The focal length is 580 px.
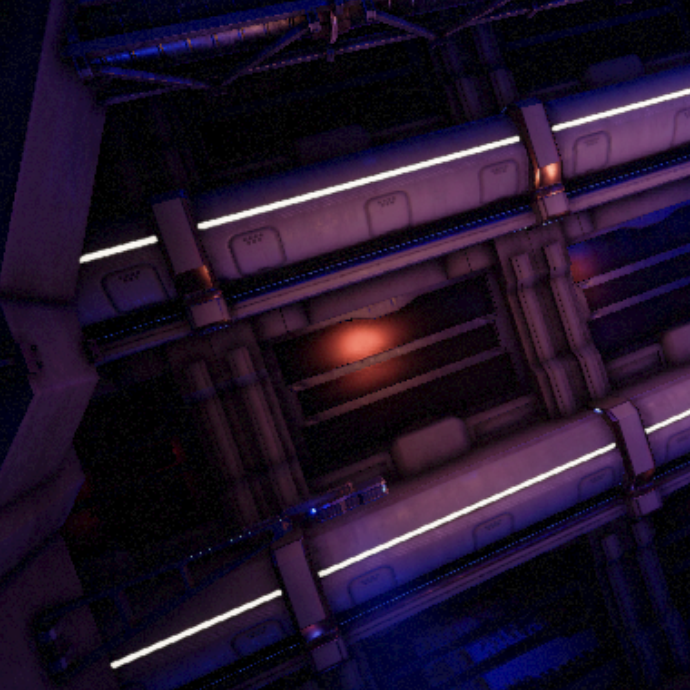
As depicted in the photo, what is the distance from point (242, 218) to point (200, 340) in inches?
72.2

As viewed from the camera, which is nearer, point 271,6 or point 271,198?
point 271,6

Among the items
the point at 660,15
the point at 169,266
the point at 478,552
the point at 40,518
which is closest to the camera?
the point at 40,518

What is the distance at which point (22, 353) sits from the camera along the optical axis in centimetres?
464

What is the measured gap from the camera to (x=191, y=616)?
25.1ft

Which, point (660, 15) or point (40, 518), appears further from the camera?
point (660, 15)

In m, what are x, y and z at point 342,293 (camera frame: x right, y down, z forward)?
(0.01, -0.80, 8.84)

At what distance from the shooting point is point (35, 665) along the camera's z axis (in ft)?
17.6

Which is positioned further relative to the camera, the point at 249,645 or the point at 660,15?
the point at 660,15

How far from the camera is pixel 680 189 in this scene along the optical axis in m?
9.39

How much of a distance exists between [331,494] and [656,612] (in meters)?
6.97

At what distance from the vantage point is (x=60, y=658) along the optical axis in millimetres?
5528

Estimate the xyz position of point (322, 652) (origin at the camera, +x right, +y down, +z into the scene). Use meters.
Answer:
(-0.23, 3.98, 7.88)

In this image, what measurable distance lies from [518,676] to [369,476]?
168 inches

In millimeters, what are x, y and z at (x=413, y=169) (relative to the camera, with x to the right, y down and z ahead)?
(966, -2418, 7806)

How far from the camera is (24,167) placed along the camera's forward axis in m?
4.75

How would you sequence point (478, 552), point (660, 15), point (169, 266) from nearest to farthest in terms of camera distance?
point (169, 266), point (478, 552), point (660, 15)

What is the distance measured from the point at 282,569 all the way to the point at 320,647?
1241 millimetres

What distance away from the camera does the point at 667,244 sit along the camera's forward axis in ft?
31.3

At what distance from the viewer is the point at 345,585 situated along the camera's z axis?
7792mm

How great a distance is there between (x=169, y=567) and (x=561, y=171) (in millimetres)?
6961

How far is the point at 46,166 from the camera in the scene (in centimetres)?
512

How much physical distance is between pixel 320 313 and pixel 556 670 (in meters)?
7.08
